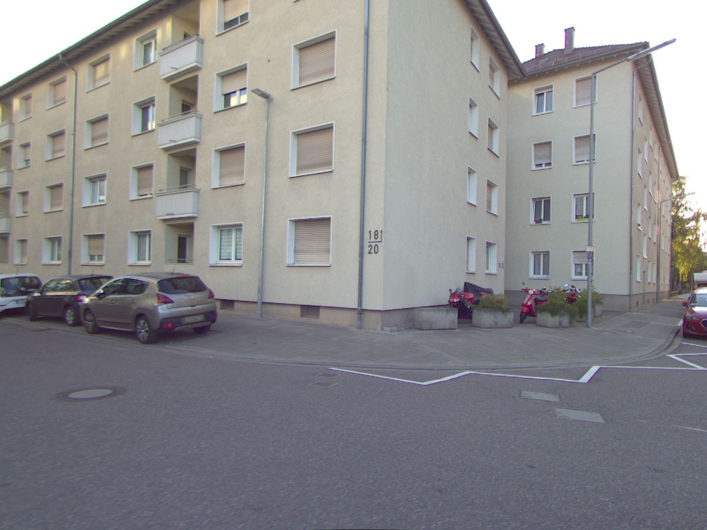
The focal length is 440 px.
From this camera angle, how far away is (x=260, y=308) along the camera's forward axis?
1475 centimetres

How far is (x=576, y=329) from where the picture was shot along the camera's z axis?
12.6 m

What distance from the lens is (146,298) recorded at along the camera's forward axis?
34.0 ft

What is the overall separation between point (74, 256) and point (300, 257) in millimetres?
14617

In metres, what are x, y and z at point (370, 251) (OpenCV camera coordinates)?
(0.48, -0.36, 12.22)

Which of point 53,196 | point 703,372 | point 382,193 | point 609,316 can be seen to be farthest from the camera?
point 53,196

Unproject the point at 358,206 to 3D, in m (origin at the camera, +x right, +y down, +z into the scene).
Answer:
(0.13, -1.59, 12.32)

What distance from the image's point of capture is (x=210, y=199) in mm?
16280

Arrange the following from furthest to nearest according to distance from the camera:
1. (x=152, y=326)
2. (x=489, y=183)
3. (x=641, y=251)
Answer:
(x=641, y=251), (x=489, y=183), (x=152, y=326)

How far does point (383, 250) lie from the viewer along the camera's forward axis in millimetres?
12196

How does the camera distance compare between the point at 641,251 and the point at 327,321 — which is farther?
the point at 641,251

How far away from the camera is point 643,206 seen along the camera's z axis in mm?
29392

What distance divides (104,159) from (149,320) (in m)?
13.8

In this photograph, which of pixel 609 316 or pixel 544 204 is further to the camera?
pixel 544 204

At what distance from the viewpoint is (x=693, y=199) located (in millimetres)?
60654

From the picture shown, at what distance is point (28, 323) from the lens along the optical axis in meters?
13.4

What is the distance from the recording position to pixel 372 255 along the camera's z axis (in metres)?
12.2

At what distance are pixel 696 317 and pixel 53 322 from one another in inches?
760

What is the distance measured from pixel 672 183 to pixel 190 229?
65752mm

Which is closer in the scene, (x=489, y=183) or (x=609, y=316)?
(x=609, y=316)

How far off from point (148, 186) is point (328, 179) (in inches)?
376

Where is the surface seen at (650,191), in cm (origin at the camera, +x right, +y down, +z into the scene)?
(2424, -576, 3496)

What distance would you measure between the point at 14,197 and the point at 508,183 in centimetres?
2994
